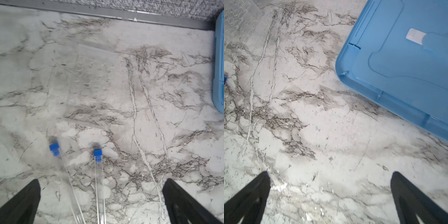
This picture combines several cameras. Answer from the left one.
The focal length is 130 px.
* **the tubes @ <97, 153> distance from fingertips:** 5.3 inches.
